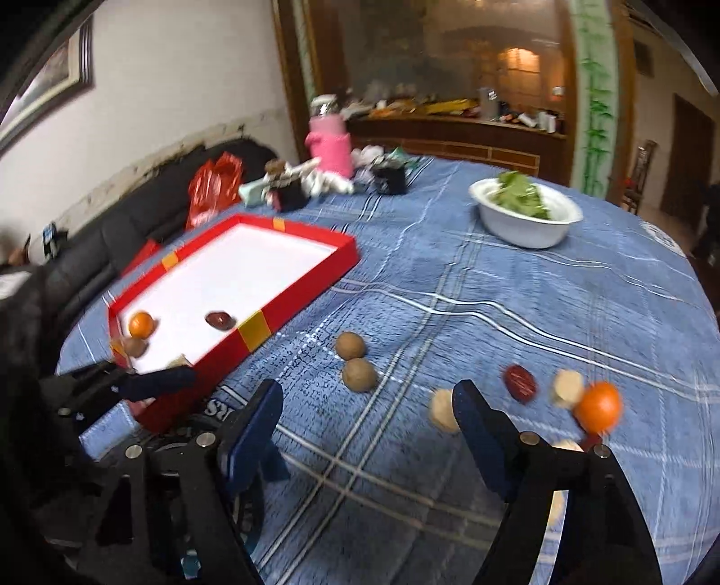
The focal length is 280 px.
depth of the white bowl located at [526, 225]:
10.2 in.
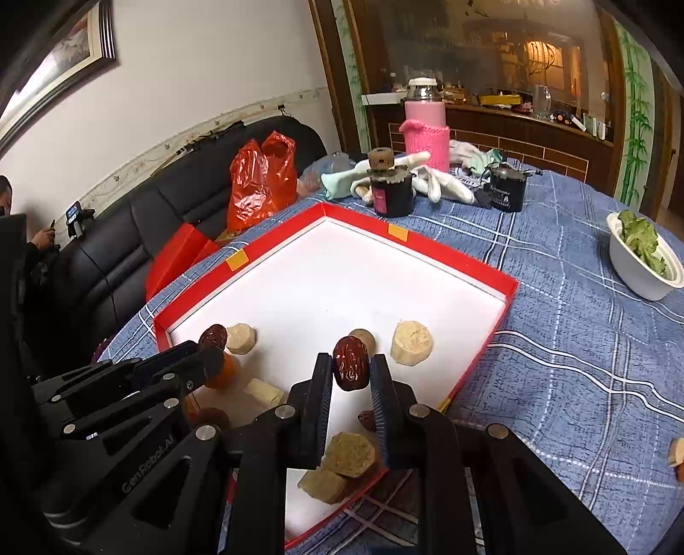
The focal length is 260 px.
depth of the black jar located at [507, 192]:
12.0 in.
